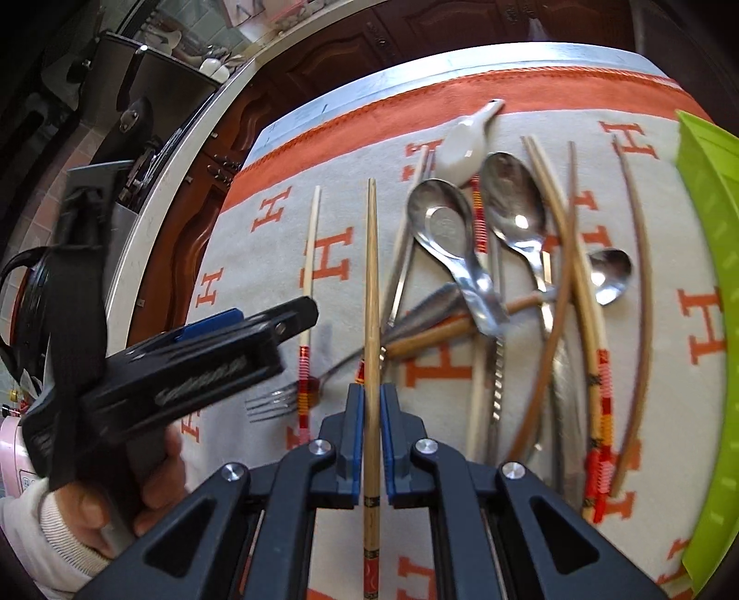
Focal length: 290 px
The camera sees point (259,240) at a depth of 0.264 meters.
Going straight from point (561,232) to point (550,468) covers 0.123 meters.
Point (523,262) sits 0.139 meters from the camera.
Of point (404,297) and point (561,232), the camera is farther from point (404,297).
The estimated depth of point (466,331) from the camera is 0.140 meters.
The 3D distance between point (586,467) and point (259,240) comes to 0.315 meters.
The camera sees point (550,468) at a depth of 0.101 meters.
